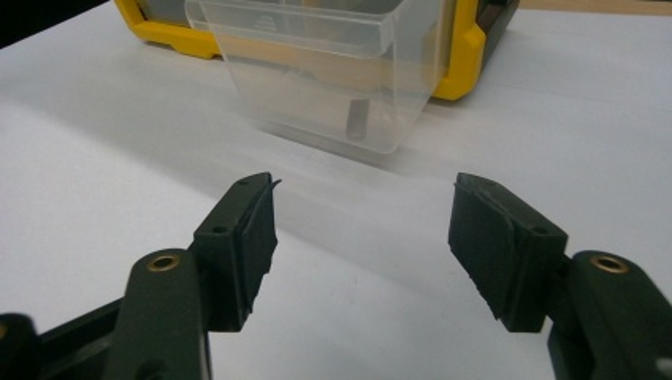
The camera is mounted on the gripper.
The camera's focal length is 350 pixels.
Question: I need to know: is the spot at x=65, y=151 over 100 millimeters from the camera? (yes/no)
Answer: Yes

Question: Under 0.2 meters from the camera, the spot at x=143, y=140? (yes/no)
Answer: No

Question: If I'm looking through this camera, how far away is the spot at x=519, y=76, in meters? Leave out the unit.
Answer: 0.271

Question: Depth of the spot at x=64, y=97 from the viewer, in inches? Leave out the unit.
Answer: 13.5

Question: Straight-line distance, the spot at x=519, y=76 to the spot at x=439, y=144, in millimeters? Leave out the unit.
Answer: 105

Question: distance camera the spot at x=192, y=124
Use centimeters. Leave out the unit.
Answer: 28.2

